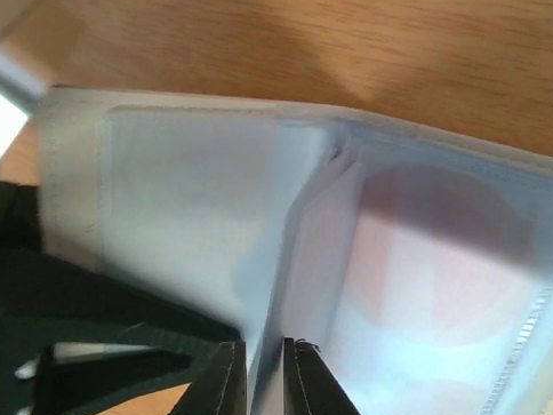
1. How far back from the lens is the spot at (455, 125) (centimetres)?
11.9 centimetres
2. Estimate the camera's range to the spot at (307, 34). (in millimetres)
130 millimetres
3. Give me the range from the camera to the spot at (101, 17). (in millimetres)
161 millimetres
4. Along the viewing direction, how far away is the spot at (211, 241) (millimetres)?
124 millimetres
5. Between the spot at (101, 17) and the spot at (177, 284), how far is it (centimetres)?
10.3 centimetres
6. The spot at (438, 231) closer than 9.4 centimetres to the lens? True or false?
False
